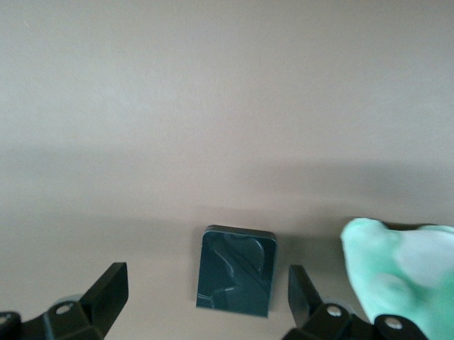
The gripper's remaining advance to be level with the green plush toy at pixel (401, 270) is 4.4 centimetres.
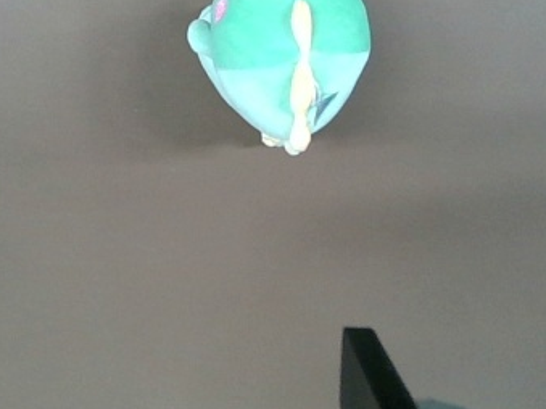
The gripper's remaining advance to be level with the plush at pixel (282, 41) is 21.6 centimetres.
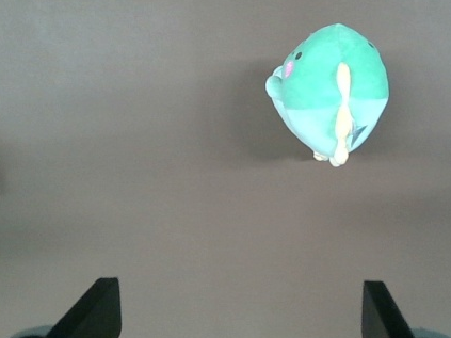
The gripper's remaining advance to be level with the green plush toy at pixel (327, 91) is 21.4 centimetres.
